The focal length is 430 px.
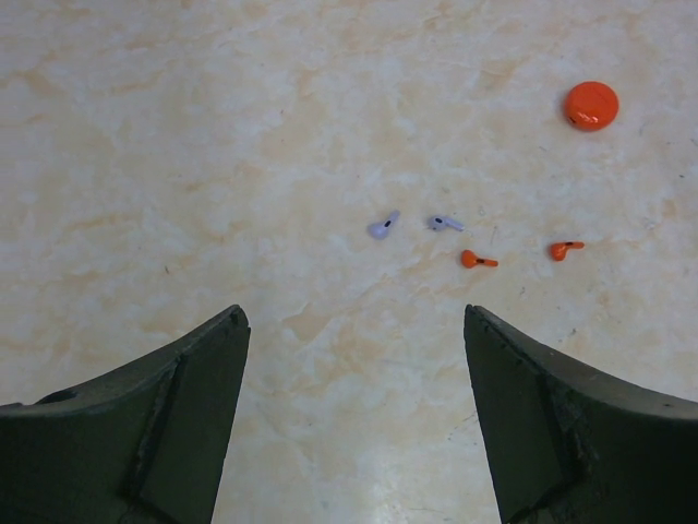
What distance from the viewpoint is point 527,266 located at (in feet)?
1.240

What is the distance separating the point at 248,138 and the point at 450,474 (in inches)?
13.74

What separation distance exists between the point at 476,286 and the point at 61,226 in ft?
1.257

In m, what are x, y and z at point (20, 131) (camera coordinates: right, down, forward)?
(-0.332, -0.130, 0.418)

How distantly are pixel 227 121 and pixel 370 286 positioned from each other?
0.711 feet

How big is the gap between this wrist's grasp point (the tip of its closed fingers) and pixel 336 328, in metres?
0.220

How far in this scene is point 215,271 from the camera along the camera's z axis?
1.245 feet

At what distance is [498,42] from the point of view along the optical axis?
441 millimetres

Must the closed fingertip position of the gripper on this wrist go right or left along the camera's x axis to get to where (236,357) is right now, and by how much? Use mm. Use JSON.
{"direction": "left", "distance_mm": 38}

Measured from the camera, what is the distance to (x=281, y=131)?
415 millimetres

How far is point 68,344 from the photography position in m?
0.363

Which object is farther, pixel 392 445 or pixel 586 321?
pixel 586 321

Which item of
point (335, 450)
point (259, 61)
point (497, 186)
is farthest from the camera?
point (259, 61)

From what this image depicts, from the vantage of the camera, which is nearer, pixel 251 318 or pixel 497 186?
pixel 251 318

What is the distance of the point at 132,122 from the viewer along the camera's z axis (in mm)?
420

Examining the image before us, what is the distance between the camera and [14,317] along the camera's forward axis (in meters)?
0.370

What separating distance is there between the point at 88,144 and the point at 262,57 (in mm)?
193

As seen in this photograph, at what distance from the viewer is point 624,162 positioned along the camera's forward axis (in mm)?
404

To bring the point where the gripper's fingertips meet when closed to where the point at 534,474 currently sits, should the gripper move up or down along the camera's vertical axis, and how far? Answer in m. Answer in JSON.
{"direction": "down", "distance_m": 0.026}

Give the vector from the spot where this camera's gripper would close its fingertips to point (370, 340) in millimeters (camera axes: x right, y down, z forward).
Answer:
(12, 47, 213)

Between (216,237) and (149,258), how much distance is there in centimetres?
6.2

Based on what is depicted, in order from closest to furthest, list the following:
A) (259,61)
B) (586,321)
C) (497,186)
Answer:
(586,321) < (497,186) < (259,61)

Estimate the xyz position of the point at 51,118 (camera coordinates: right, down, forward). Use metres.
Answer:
(-0.303, -0.144, 0.422)

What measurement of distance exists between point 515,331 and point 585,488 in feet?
0.172

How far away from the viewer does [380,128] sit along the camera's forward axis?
41.5cm

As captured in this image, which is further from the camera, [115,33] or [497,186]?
[115,33]

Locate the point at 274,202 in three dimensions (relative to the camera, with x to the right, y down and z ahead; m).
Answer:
(-0.075, -0.056, 0.396)
